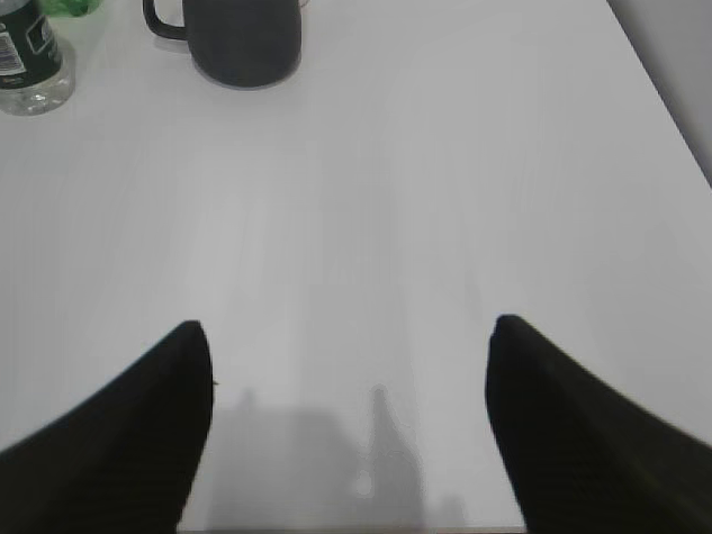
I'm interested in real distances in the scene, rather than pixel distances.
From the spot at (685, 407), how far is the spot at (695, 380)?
19 mm
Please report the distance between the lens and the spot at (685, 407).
299 mm
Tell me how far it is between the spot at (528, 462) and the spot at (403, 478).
182 mm
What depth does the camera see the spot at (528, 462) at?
101 mm
